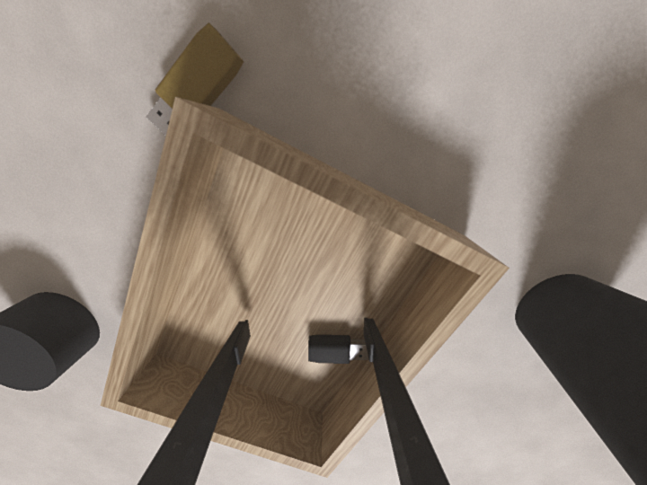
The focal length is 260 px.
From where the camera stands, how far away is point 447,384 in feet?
0.578

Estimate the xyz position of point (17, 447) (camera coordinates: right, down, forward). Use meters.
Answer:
(-0.249, 0.167, 0.212)

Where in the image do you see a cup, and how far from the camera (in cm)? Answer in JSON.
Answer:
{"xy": [595, 357], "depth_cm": 10.4}

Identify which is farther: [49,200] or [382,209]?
[49,200]

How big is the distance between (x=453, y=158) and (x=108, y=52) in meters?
0.157

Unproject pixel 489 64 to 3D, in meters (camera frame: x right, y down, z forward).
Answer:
(0.069, -0.074, 0.108)

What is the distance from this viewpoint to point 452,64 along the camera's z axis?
0.355 ft

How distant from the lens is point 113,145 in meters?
0.123

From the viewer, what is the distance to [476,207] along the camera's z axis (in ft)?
0.428

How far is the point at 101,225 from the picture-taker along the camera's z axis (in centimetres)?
13.8

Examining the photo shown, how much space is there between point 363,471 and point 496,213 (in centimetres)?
22.7

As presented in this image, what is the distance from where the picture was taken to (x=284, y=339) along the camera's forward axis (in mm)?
161

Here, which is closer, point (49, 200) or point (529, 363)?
point (49, 200)

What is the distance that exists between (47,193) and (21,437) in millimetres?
220

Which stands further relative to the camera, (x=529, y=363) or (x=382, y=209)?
(x=529, y=363)

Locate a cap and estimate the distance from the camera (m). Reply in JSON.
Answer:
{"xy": [43, 339], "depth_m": 0.134}

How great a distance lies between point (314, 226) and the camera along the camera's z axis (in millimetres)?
133

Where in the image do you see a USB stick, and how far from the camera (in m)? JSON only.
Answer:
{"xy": [335, 348], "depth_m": 0.149}

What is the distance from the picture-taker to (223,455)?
21.1cm

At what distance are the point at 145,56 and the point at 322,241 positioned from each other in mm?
110

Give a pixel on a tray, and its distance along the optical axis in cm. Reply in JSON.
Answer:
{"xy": [286, 287], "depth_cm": 14.7}
